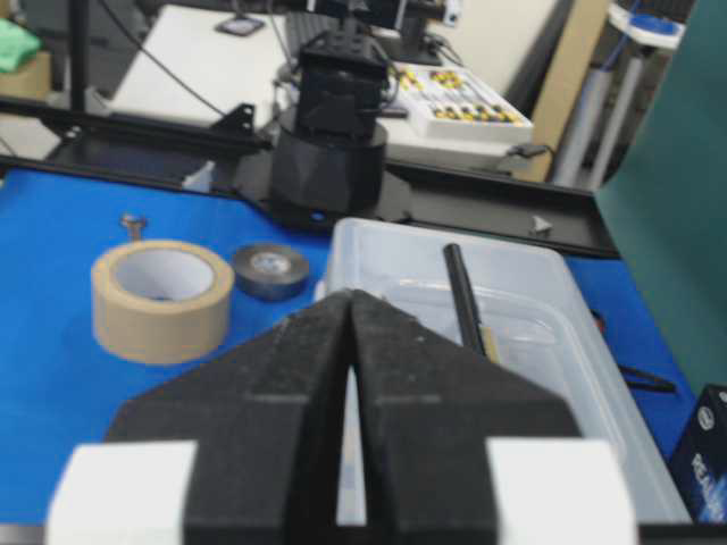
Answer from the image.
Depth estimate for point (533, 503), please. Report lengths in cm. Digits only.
6.9
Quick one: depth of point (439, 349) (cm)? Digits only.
10.9
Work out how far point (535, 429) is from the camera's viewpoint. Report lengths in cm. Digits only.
8.0
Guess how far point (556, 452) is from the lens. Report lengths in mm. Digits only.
76
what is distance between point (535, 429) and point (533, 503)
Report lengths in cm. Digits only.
1.2
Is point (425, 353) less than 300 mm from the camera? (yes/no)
yes
